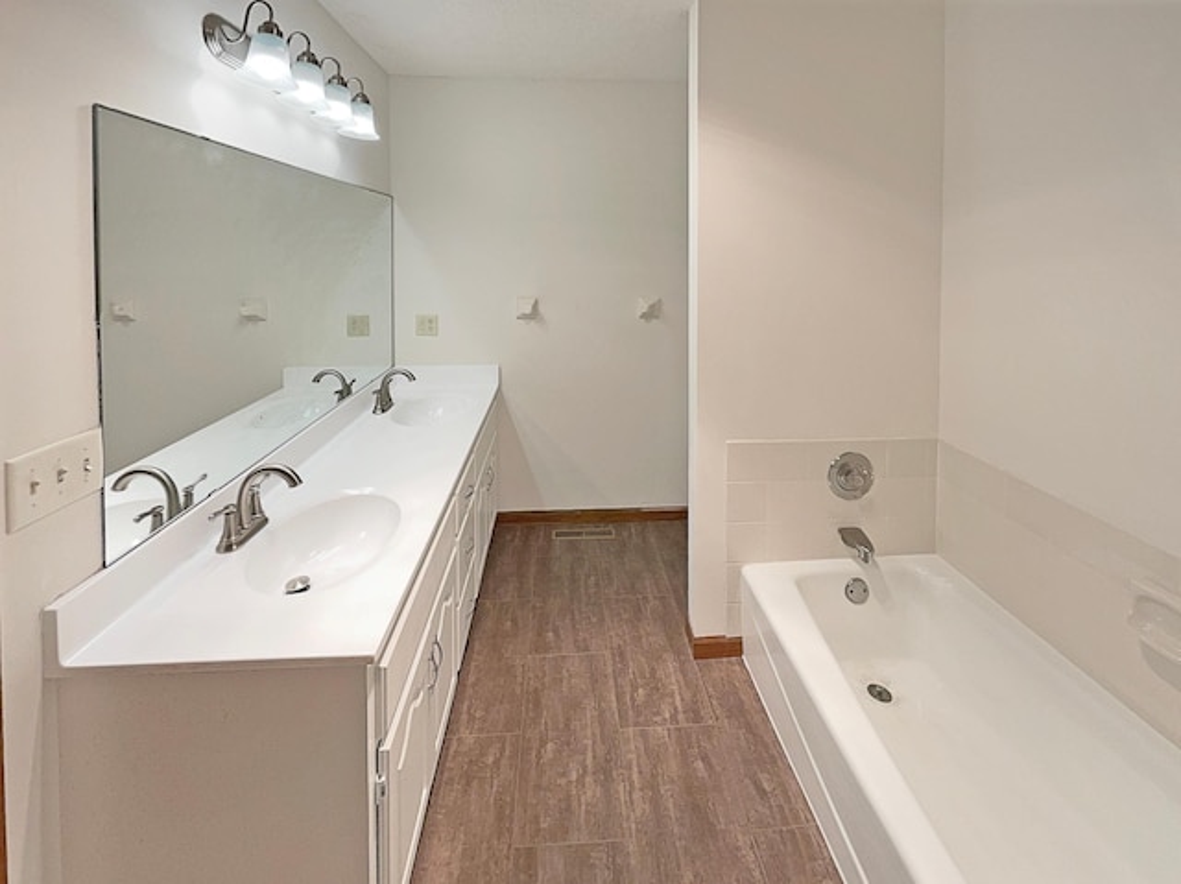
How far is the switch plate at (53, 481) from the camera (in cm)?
138.9
